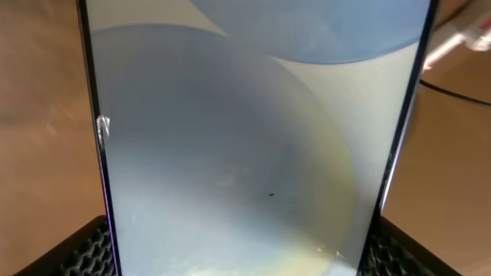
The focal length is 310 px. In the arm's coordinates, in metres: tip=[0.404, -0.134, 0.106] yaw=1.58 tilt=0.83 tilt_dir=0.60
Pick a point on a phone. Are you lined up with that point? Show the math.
Phone: pixel (255, 48)
Spot straight below the gripper: (227, 233)
Offset right in the picture ≈ 0.022 m
Offset up in the picture ≈ 0.047 m
Picture right, in the arm's axes = (cos(yaw), sin(yaw)) = (cos(1.58), sin(1.58)) = (-0.009, 1.000)
Picture up, in the arm's axes = (-sin(yaw), cos(yaw)) = (-1.000, -0.009)
Move = offset right · picture right + offset up · picture up = 0.022 · (-0.009, 1.000) + 0.047 · (-1.000, -0.009) = (-0.047, 0.022) m
Target = tip + move = (0.404, -0.134) + (-0.047, 0.022) = (0.357, -0.112) m
Length of the move = √((-0.047)² + 0.022²) = 0.052 m
Lined up (within 0.02 m)? 0.052 ≥ 0.02, so no
